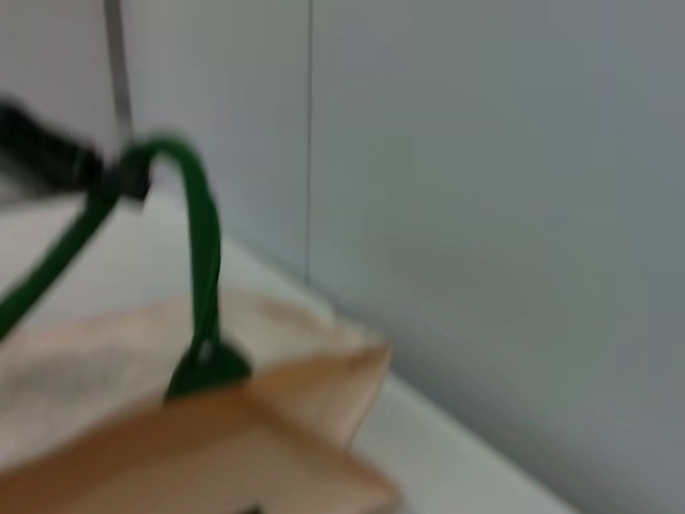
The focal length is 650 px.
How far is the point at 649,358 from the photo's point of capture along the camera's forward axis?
14.05 inches

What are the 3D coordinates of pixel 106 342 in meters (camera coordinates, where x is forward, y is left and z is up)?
(0.497, 0.185, -0.064)

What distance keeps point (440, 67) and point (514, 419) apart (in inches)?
9.49

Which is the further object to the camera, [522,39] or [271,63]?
[271,63]

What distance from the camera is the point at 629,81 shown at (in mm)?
335

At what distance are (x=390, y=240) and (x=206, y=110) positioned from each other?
300mm

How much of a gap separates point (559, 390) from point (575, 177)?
0.134 metres

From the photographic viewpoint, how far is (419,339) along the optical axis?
0.503 metres

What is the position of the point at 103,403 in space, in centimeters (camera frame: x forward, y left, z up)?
(43.4, 16.3, -9.6)

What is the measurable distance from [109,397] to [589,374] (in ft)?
1.014

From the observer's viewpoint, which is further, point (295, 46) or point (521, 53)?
point (295, 46)

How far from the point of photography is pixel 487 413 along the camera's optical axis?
0.461 m

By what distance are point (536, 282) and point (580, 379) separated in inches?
2.51

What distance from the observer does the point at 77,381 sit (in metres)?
0.455

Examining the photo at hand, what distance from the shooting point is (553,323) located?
0.401 metres

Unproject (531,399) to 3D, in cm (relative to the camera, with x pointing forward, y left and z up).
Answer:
(42.7, -11.9, -9.3)

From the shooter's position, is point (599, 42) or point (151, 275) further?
point (151, 275)

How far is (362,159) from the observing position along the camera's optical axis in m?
0.513

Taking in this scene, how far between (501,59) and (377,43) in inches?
4.45

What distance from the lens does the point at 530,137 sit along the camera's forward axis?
0.387m

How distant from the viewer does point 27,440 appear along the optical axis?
15.78 inches
